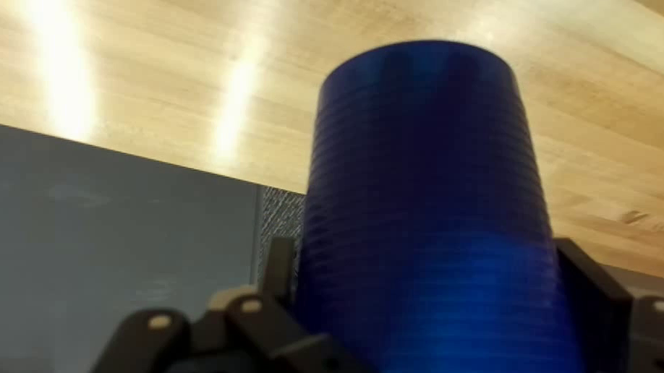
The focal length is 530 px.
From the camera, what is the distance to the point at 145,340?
0.102 metres

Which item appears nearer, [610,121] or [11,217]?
[610,121]

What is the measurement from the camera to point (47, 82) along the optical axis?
31.2 centimetres

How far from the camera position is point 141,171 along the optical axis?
1412 mm

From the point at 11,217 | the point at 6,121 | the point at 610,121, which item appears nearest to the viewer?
the point at 610,121

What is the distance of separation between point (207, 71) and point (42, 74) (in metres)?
0.098

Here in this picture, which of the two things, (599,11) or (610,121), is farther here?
(610,121)

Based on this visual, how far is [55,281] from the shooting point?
3.807 feet

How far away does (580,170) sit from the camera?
1.282ft

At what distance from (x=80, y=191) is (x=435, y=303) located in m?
1.302

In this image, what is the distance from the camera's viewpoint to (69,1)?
0.248 metres

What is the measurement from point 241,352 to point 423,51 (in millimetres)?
91

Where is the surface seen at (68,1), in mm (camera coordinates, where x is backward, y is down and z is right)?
(-248, -87, -123)

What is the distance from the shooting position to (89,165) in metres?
1.294

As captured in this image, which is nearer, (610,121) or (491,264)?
(491,264)

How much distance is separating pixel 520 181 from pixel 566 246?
32 mm

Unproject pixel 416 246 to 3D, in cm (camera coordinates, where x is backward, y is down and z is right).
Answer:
(-11.9, 1.4, 1.9)

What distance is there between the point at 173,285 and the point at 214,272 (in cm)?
16.2

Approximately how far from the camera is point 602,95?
0.302m

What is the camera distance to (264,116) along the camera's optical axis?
339mm

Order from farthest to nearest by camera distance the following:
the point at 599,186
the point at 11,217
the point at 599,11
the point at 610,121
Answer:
the point at 11,217, the point at 599,186, the point at 610,121, the point at 599,11

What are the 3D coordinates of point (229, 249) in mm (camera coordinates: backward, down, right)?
(-1637, 197, -318)

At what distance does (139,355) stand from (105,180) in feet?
4.363
